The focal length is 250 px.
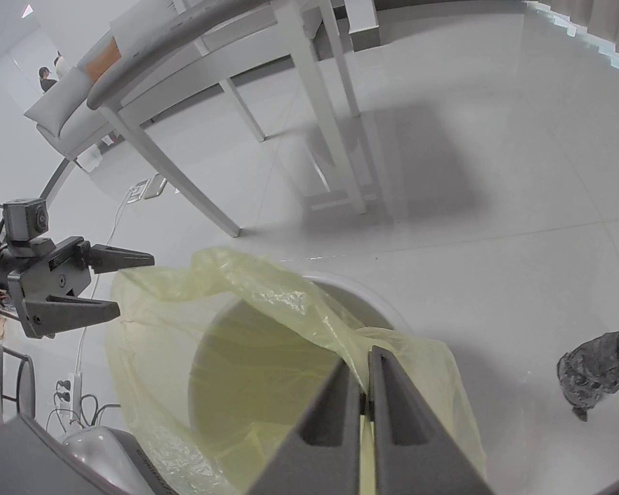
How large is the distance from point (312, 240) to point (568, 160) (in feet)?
2.112

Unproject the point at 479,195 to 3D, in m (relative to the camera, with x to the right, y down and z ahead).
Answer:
(0.349, -0.105, 0.432)

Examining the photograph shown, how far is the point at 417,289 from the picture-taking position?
41.1cm

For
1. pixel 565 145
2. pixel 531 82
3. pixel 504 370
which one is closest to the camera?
pixel 504 370

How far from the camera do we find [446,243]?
0.422 meters

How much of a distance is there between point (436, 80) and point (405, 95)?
0.463 ft

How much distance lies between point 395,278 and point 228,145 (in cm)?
79.3

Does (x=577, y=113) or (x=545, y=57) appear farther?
(x=545, y=57)

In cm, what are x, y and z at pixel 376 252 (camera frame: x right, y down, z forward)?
(13.0, 1.0, 47.5)

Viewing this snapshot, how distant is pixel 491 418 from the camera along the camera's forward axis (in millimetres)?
274

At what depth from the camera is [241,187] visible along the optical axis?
2.439 feet

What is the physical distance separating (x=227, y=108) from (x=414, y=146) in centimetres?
96.2

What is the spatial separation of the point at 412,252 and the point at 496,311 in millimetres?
186

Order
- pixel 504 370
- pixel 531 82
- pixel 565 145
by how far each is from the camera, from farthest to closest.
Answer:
pixel 531 82
pixel 565 145
pixel 504 370

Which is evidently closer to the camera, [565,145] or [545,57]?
[565,145]

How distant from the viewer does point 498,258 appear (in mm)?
367

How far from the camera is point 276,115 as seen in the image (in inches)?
34.56

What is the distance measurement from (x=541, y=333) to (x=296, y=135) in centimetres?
81.2

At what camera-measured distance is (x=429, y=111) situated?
593 mm

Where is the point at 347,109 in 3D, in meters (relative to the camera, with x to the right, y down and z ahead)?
(0.110, -0.447, 0.731)

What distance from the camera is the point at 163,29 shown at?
0.223 metres

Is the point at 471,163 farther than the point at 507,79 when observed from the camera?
No

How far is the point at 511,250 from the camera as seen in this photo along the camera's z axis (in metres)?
0.360
